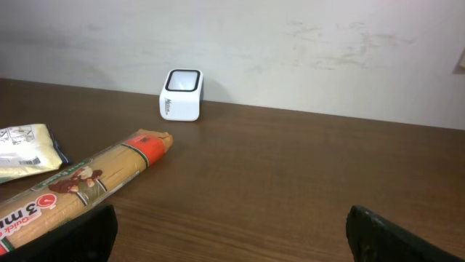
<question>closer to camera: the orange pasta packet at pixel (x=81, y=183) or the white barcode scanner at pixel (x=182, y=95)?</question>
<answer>the orange pasta packet</answer>
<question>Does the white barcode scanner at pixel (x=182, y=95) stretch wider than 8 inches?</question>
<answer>no</answer>
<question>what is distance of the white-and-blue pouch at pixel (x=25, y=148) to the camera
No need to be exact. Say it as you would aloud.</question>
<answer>fifteen inches</answer>
